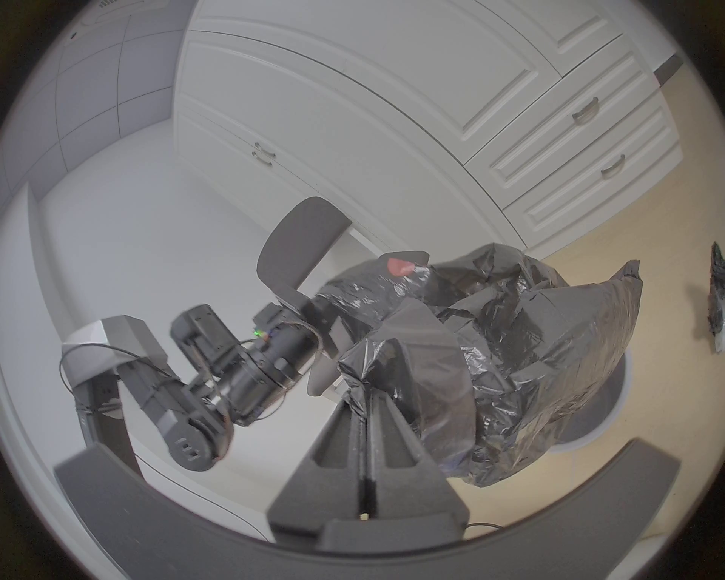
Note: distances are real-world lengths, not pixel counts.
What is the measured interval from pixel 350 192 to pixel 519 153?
54.6cm

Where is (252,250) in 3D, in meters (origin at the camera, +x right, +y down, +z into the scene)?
(-0.572, -0.207, 0.927)

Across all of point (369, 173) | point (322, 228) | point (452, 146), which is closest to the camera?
point (452, 146)

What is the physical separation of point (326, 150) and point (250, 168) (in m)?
0.40

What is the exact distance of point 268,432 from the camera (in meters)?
0.73

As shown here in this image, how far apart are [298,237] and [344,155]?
32.0 centimetres

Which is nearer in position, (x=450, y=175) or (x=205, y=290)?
(x=450, y=175)

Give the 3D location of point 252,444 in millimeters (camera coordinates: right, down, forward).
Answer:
(-498, 696, 673)

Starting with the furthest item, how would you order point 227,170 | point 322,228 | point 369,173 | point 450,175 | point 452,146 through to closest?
point 227,170 → point 322,228 → point 369,173 → point 450,175 → point 452,146

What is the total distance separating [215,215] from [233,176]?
245 millimetres

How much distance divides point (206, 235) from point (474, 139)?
3.936 feet

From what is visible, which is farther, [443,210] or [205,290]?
[205,290]

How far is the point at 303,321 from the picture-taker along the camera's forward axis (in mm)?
183

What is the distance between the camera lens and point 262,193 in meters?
0.79

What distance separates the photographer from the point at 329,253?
918 millimetres

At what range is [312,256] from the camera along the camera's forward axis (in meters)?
0.68

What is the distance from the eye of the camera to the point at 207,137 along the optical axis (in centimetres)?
62.2

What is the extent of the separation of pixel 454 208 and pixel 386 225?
0.815ft

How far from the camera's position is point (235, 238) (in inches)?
35.35

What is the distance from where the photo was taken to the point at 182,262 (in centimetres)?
76.1

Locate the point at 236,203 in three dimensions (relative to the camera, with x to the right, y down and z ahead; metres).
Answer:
(-0.671, -0.467, 0.884)

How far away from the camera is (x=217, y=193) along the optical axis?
0.88 metres

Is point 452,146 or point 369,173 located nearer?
point 452,146
